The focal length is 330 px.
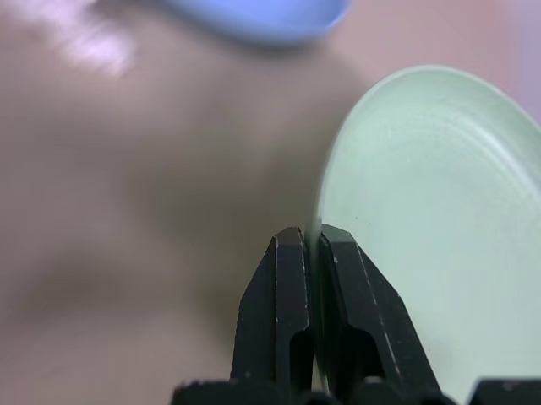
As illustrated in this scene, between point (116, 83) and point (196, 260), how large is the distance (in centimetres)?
7.7

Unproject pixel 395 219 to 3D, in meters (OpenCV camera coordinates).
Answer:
(0.054, 0.007, 0.138)

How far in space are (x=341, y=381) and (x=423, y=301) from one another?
0.082m

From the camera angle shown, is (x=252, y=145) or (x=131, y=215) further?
(x=252, y=145)

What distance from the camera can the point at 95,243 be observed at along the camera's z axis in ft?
0.361

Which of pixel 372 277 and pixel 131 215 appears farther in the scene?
pixel 131 215

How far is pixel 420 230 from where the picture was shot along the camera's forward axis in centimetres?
14.4

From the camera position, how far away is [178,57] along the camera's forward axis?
14.9cm

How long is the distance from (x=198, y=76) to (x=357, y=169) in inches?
3.31

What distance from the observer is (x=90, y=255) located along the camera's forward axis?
10.8 cm

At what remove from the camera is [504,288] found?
0.161 metres

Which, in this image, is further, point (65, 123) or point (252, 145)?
point (252, 145)

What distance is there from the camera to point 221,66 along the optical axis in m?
0.161

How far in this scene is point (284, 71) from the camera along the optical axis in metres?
0.181

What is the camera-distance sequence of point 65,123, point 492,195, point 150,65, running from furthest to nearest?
point 492,195
point 150,65
point 65,123

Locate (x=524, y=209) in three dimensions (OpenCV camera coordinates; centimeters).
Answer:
(14.3, 0.4, 18.2)

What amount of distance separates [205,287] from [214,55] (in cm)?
10.8

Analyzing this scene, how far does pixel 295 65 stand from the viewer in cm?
18.4

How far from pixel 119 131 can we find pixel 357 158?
94 mm

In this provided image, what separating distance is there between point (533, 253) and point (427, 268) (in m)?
0.086

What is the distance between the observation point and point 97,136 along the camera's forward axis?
121mm

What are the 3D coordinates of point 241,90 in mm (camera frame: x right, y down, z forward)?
(-13, -56, 165)

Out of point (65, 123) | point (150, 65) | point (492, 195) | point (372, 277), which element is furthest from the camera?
point (492, 195)
